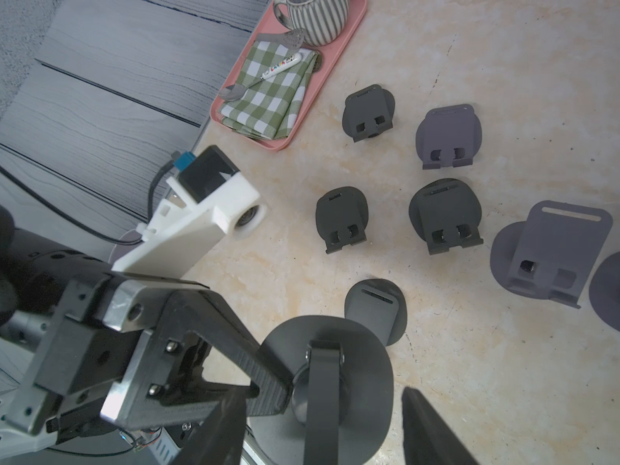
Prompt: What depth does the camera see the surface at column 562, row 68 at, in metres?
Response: 0.31 m.

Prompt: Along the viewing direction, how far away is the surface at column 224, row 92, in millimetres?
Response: 520 mm.

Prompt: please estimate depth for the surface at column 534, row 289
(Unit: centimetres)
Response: 27 cm.

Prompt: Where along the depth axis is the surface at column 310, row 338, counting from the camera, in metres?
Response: 0.14 m.

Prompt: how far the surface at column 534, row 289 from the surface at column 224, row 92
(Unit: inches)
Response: 22 in.

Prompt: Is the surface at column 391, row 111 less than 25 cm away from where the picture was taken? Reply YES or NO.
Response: NO.

